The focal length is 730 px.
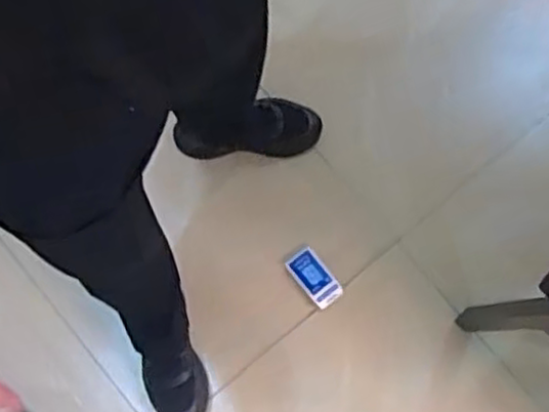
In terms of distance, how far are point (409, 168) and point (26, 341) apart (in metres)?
0.82

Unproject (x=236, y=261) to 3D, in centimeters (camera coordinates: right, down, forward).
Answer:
(-7.5, 11.1, 143.2)

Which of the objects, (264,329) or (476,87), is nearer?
(264,329)

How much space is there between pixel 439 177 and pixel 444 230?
0.366 feet

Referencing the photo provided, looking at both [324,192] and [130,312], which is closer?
[130,312]

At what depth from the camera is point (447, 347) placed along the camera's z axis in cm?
139.0

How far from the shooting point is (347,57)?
1.52m

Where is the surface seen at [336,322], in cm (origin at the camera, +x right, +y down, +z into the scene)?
(12.2, 22.9, 141.2)

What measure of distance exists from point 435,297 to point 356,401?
10.11 inches

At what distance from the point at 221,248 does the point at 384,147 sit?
39.0cm

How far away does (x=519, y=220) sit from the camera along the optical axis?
144.6 cm

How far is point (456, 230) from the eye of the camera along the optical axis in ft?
4.78

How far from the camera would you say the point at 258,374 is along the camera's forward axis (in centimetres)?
137.6

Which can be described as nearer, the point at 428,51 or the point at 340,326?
the point at 340,326

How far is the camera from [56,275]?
4.861 ft

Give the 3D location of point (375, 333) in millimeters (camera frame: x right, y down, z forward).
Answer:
(199, 251, 1406)

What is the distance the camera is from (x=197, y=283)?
4.694 feet

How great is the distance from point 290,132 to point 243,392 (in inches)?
19.96

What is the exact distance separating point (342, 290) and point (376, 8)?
60.9 centimetres

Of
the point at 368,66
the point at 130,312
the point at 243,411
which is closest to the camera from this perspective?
the point at 130,312

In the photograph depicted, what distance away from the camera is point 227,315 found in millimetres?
1410

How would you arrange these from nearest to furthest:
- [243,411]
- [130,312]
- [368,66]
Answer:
[130,312] → [243,411] → [368,66]

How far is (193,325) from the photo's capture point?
1397 mm
